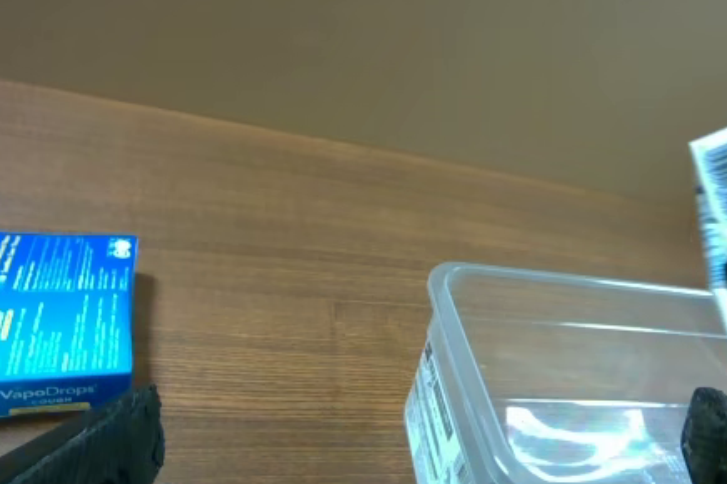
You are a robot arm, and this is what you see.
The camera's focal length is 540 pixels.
Prompt: Estimate how much forward motion is left before the fingertips draw even with the blue box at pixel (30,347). (Unit: centimeters) Number only.
Response: 12.6

Prompt: What's the horizontal offset of the container at pixel (567,357) from the tool tip in this view? (Unit: centimeters) Number only. Use signs: + is left.
Response: -8.9

Prompt: Is the blue box leftward or rightward of the gripper?
Response: left

Prompt: fingertips to the container at pixel (567,357), forward component along the gripper's axis only? (Unit: centimeters) Number only.
Response: 19.5

